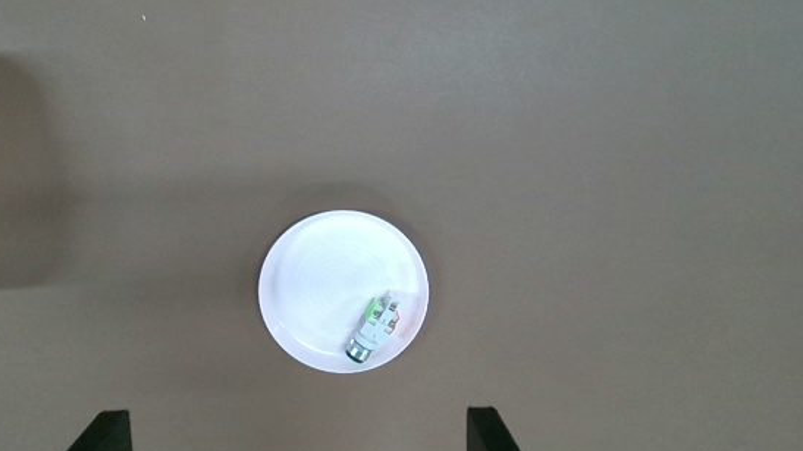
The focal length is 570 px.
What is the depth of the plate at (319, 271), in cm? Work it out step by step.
Physical size ≈ 18.5 cm
Opposite edges: (259, 292), (429, 292)
Apparent size = 429 - 259 = 170 px
Depth = focal length * physical size / apparent size = 570 * 18.5 / 170 = 62.0 cm
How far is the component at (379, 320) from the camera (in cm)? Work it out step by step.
Physical size ≈ 8.3 cm
Opposite edges: (358, 363), (392, 294)
Apparent size = sqrt((392 - 358)^2 + (363 - 294)^2) = 77 px
Depth = focal length * physical size / apparent size = 570 * 8.3 / 77 = 61.4 cm
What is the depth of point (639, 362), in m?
0.640
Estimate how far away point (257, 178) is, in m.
0.612
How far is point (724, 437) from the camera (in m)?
0.654
